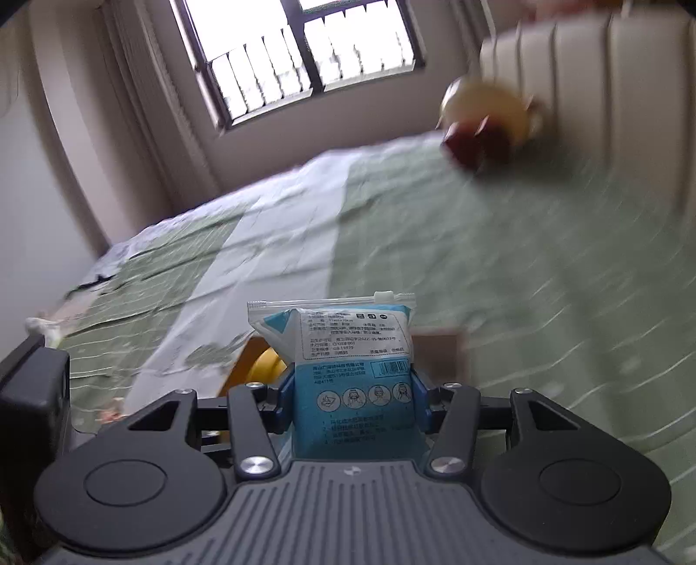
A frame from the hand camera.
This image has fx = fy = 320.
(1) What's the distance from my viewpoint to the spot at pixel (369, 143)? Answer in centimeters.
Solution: 184.7 cm
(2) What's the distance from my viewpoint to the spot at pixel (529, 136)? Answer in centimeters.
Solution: 61.4 cm
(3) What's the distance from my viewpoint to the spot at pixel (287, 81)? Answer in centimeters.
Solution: 170.6 cm
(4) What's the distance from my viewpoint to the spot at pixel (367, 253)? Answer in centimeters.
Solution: 48.8 cm
